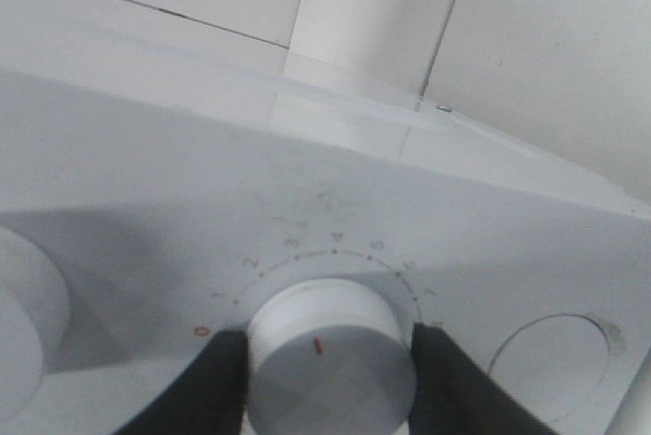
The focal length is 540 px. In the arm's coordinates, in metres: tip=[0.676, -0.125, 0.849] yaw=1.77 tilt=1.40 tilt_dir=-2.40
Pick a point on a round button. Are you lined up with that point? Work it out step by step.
Round button: pixel (551, 369)
Going straight down, the gripper lands at: (325, 374)
Error right in the picture ≈ 0.000 m
Error up in the picture ≈ 0.010 m
Picture right, in the arm's axes = (cos(yaw), sin(yaw)) = (cos(1.77), sin(1.77)) = (-0.198, 0.980)
Picture up, in the arm's axes = (-sin(yaw), cos(yaw)) = (-0.980, -0.198)
Move = error right × picture right + error up × picture up = 0.000 × (-0.198, 0.980) + 0.010 × (-0.980, -0.198) = (-0.010, -0.002) m
Goal = tip + move = (0.676, -0.125) + (-0.010, -0.002) = (0.666, -0.127) m
Distance to move = √((-0.010)² + (-0.002)²) = 0.010 m
Lined up (within 0.02 m)? 0.010 < 0.02, so yes
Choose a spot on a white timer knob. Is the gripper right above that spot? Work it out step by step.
White timer knob: pixel (327, 374)
Going straight down, the gripper lands at: (325, 374)
Error right in the picture ≈ 0.012 m
Error up in the picture ≈ -0.005 m
Picture right, in the arm's axes = (cos(yaw), sin(yaw)) = (cos(1.77), sin(1.77)) = (-0.198, 0.980)
Picture up, in the arm's axes = (-sin(yaw), cos(yaw)) = (-0.980, -0.198)
Move = error right × picture right + error up × picture up = 0.012 × (-0.198, 0.980) + (-0.005) × (-0.980, -0.198) = (0.003, 0.013) m
Goal = tip + move = (0.676, -0.125) + (0.003, 0.013) = (0.679, -0.112) m
Distance to move = √(0.003² + 0.013²) = 0.013 m
Lined up (within 0.02 m)? 0.013 < 0.02, so yes
